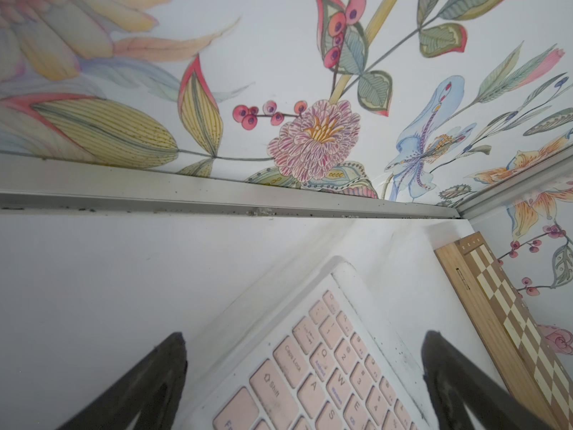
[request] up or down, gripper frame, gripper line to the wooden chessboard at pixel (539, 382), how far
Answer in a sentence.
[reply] On the wrist cam picture, the wooden chessboard is away from where the fingers aim, vertically, by 18.1 centimetres down.
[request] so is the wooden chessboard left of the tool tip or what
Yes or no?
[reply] no
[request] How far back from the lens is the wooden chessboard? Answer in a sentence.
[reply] In this image, the depth of the wooden chessboard is roughly 25.6 centimetres.
